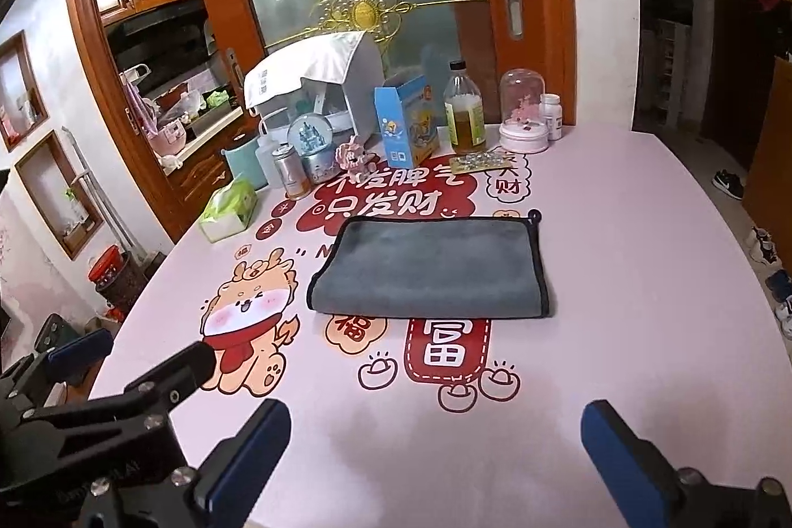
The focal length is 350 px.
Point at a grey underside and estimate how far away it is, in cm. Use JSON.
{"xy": [457, 267], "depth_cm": 44.7}
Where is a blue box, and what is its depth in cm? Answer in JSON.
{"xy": [404, 107], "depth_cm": 56.3}
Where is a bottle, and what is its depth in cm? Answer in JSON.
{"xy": [463, 104], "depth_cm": 58.5}
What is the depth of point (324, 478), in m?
0.300
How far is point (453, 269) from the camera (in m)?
0.446
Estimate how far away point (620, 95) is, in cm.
65.2
